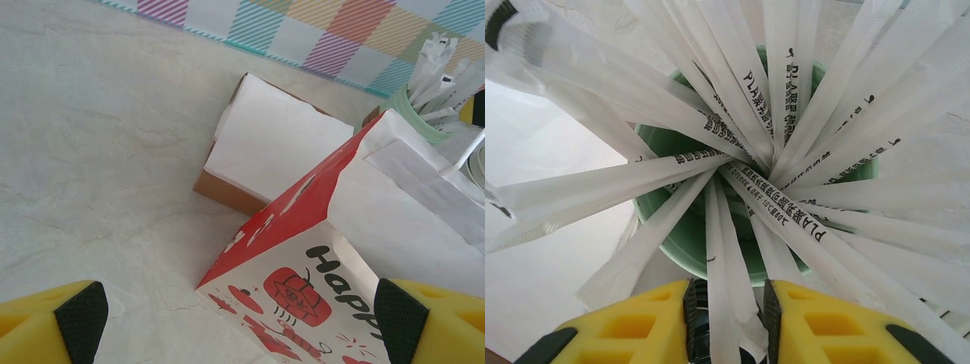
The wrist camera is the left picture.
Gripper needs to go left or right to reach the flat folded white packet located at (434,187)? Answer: right
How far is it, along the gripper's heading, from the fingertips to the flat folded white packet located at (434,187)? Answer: 125 millimeters
